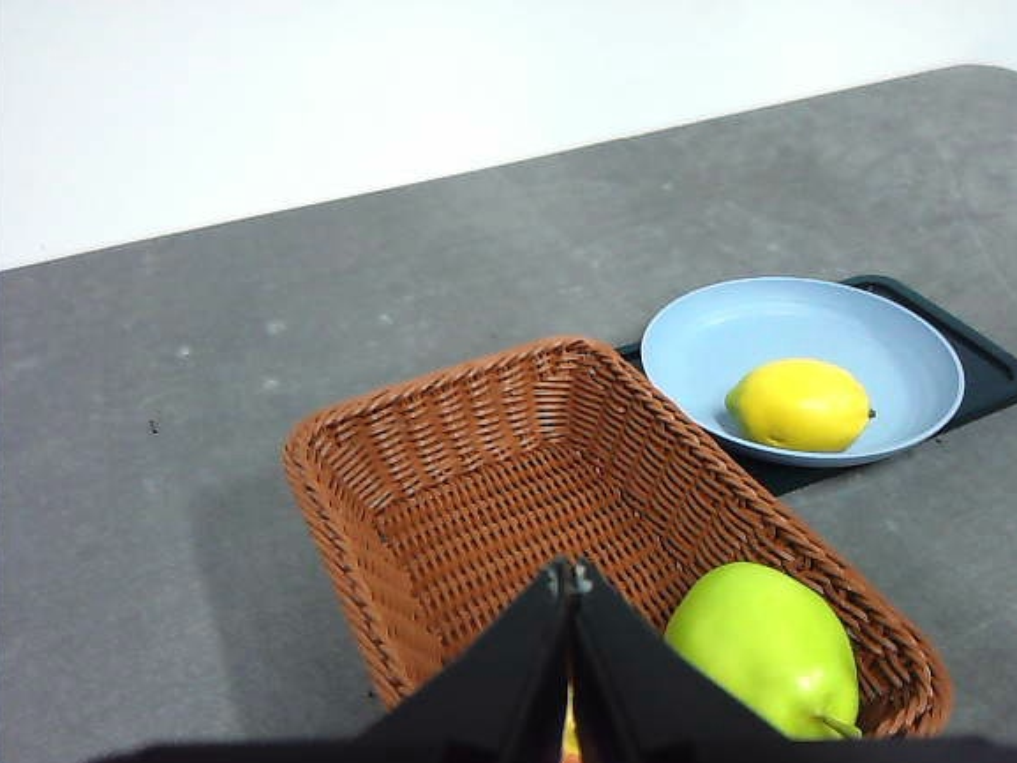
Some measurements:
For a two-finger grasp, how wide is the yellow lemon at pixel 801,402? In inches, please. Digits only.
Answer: 2.2
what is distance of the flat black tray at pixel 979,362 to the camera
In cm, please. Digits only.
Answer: 56.1
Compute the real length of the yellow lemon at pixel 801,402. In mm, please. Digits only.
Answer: 80
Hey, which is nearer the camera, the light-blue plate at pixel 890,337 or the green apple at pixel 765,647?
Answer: green apple
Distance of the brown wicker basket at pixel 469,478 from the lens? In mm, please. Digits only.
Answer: 467
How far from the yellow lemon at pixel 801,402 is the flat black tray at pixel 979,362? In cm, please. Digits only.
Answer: 19.5
